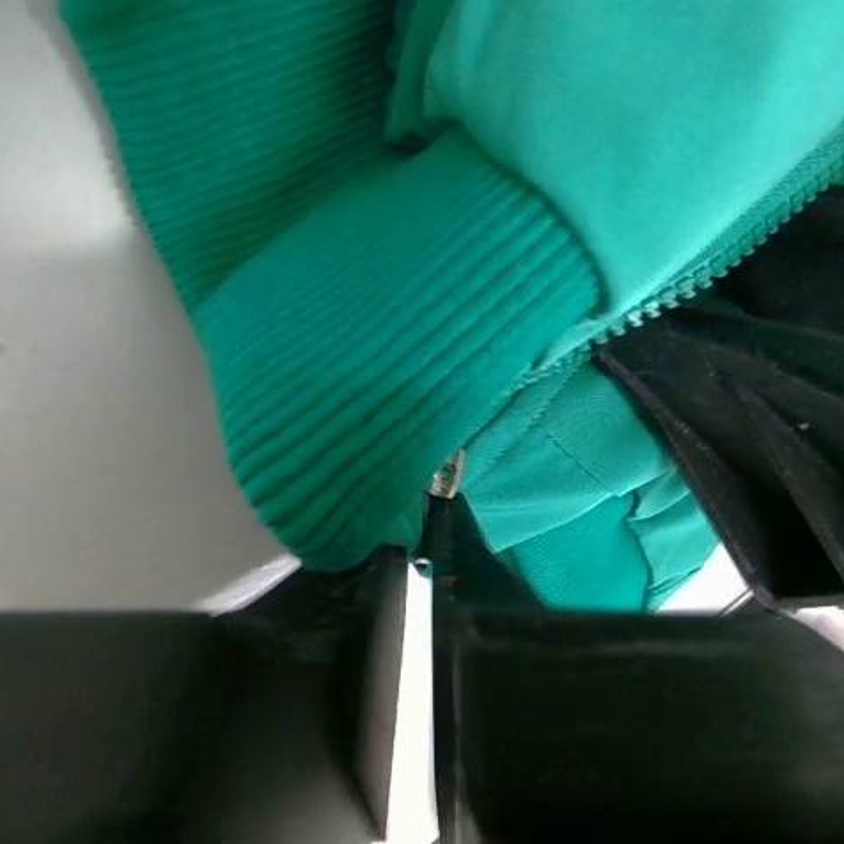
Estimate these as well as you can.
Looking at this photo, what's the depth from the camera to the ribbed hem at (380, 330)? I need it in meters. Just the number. 0.086
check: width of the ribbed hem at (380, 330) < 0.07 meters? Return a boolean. true
